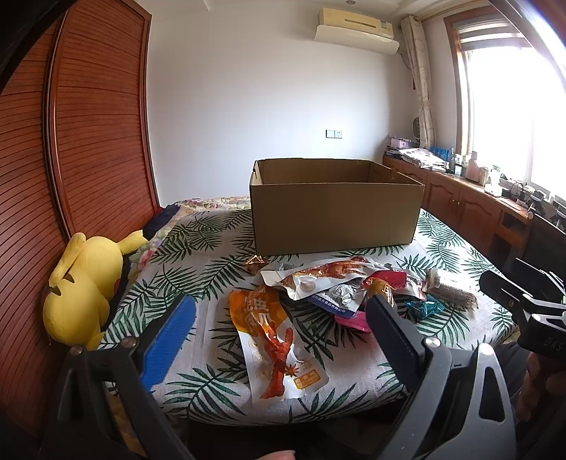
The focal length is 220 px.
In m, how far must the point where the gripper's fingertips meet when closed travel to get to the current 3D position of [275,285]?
0.125

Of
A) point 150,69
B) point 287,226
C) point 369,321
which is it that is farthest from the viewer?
point 150,69

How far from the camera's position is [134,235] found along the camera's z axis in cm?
59.7

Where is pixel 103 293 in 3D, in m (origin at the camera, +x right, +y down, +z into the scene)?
(-0.501, 0.165, 0.441)

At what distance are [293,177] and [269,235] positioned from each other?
0.240 m

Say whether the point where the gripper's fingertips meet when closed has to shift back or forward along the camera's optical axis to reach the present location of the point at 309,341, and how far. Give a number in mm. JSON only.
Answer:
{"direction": "forward", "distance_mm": 82}

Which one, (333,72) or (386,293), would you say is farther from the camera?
(333,72)

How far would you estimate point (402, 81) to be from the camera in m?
1.696

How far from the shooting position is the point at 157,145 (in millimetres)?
1864

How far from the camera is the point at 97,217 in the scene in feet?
2.098

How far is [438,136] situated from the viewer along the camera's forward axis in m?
1.560

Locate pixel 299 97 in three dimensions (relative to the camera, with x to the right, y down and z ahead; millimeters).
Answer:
(176, -1327, 1800)

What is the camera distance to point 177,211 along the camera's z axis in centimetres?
114.0

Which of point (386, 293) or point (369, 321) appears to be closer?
point (369, 321)

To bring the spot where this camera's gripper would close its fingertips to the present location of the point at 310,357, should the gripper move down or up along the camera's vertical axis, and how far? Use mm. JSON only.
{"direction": "down", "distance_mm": 78}

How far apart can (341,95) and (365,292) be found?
219.9 cm

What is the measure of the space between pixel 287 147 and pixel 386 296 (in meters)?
2.040

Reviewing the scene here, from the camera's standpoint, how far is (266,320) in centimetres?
22.3

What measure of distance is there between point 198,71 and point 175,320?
7.639ft

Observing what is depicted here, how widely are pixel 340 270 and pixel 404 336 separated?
21.0 cm

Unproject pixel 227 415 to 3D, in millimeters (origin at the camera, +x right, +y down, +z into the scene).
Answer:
(-48, 160, 138)

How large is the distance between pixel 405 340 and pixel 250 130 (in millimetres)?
2164

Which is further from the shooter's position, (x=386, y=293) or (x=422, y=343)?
(x=386, y=293)

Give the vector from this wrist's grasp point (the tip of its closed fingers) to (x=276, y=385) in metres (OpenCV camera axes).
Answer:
(-0.004, 0.095, 0.024)

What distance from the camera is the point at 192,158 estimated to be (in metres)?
1.987

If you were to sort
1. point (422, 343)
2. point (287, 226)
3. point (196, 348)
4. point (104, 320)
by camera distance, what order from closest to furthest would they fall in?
1. point (422, 343)
2. point (196, 348)
3. point (287, 226)
4. point (104, 320)

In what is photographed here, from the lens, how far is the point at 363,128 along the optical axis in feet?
6.479
